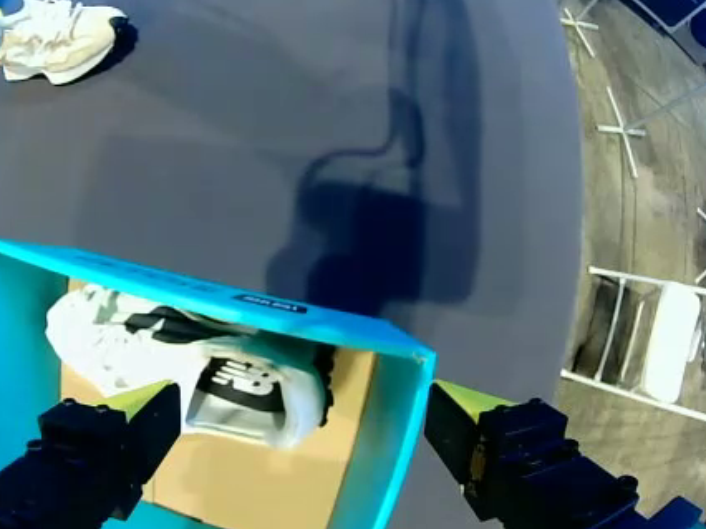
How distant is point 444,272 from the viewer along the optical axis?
353 mm

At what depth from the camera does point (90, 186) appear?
12.53 inches

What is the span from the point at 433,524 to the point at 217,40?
0.650m

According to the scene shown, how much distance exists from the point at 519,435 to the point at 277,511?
1.184 ft

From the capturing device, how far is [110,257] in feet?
1.029

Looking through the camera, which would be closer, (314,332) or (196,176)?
(314,332)

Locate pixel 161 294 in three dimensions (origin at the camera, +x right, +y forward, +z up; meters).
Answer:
(-0.114, 0.187, -0.019)

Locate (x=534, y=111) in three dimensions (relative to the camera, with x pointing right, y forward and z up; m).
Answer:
(0.239, 0.376, 0.189)

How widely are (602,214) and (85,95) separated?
5.598ft

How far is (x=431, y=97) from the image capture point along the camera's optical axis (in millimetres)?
362

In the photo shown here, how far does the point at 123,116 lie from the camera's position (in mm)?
325

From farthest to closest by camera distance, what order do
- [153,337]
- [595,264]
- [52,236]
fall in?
[595,264] > [52,236] > [153,337]

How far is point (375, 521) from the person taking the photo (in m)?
0.192

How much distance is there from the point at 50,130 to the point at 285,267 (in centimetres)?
38.3

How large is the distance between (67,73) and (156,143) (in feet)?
0.660

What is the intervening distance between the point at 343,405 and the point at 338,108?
30.8cm

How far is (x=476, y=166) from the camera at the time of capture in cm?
36.3

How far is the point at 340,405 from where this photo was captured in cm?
33.2

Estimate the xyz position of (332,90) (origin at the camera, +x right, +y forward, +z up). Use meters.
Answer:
(-0.018, 0.350, 0.190)

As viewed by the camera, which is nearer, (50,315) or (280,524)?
(50,315)

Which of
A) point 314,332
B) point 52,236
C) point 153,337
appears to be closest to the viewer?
point 314,332

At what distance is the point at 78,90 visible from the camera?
1.047 ft

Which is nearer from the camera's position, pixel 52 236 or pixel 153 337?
pixel 153 337
